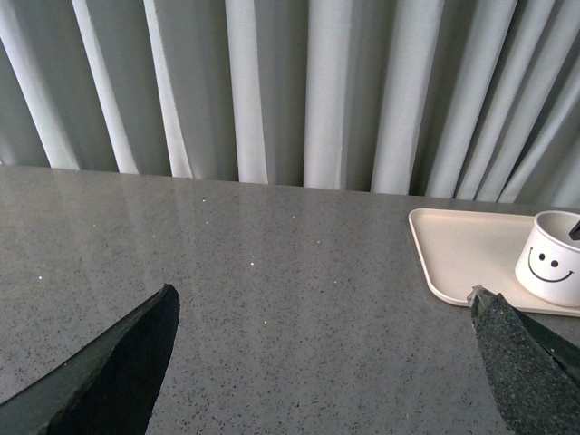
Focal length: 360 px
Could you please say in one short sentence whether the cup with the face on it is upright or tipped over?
The cup is standing upright.
depth from camera for the spot at pixel column 137, row 276
469 mm
So how far away from us is the spot at pixel column 127, row 54 in this picture?
612 mm
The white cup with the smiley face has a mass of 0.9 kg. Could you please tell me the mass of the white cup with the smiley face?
It is 0.9 kg.
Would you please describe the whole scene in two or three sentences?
A dark grey, speckled surface fills most of the view, with pale pleated curtains hanging behind it. On the right, a white cup with a smiley face sits on a light pinkish-beige tray. Two dark gripper fingers reach in from the lower left and lower right.
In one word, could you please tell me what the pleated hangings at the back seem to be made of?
Fabric
Give the depth of the white pleated curtain at column 271, row 91 relative to the camera.
606 mm
Which is further into the scene, the spot at pixel column 533, row 151 or the spot at pixel column 552, row 69?
the spot at pixel column 533, row 151
